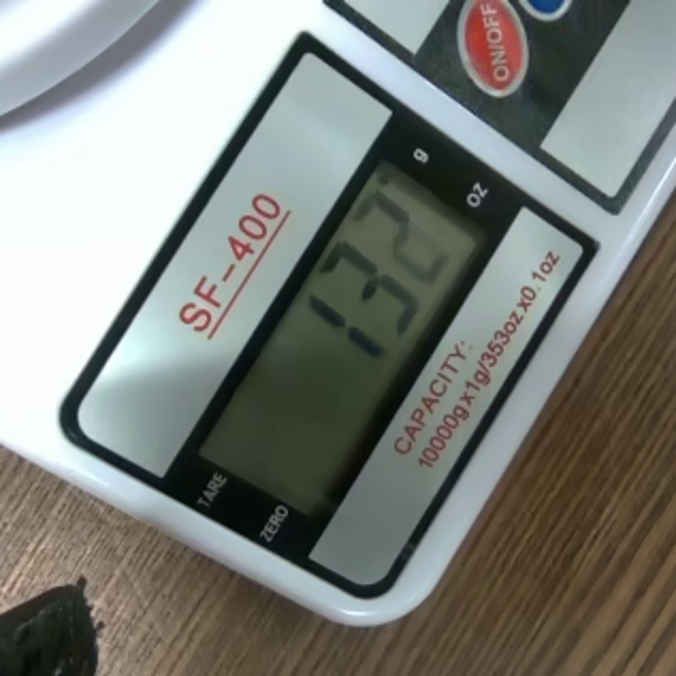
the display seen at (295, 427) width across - 2.0 cm
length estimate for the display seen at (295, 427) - 5.1 cm
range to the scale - 10.1 cm
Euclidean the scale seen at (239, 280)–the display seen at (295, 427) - 2.3 cm
